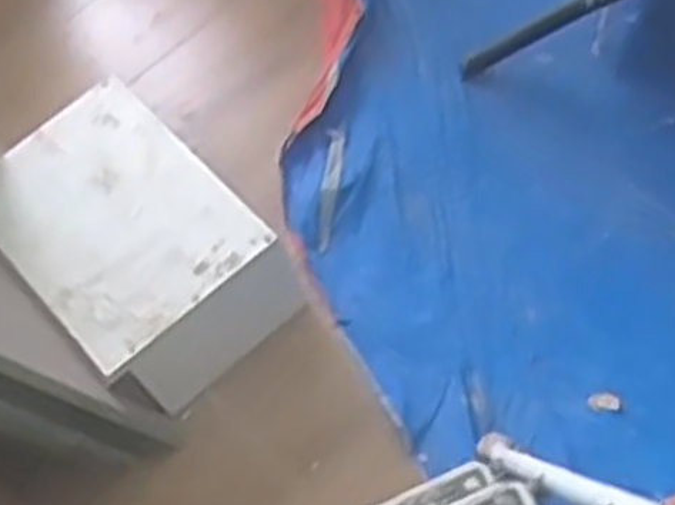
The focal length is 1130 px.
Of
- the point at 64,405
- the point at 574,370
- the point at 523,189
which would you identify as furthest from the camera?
the point at 523,189

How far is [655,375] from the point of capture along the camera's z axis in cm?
152.8

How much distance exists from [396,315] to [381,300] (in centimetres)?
3.3

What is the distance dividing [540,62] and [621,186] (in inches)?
11.27

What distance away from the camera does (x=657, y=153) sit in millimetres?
1647

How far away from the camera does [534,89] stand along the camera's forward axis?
5.933 ft

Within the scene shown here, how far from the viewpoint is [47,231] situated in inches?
62.33

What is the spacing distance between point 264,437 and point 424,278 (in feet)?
1.083

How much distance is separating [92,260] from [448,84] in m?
0.649

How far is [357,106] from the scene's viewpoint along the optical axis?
71.05 inches

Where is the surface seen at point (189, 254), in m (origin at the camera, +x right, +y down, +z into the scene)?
(-0.198, 0.003, 1.519)

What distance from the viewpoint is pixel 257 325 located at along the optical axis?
1.569m

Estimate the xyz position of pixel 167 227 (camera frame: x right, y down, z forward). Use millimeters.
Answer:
(-229, -33, 1540)

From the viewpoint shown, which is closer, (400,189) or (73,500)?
(73,500)

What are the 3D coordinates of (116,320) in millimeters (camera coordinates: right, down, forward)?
(-291, 90, 1494)

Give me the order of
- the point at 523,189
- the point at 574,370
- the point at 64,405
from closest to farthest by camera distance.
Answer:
the point at 64,405 → the point at 574,370 → the point at 523,189

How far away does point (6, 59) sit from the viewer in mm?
2172

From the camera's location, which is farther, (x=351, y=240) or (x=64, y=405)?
(x=351, y=240)

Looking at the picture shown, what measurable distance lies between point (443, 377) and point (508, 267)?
0.664 ft

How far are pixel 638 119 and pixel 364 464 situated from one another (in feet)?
2.236

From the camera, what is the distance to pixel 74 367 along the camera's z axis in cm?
144.2

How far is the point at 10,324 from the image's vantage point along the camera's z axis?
4.881 feet

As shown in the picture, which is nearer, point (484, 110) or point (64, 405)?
point (64, 405)
